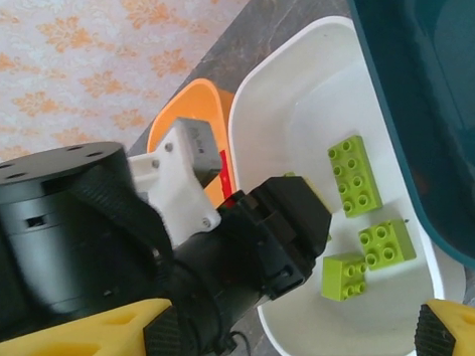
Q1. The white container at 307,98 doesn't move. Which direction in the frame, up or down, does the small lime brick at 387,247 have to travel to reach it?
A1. up

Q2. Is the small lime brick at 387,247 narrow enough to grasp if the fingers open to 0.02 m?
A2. no

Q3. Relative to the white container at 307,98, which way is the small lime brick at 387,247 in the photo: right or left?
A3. right

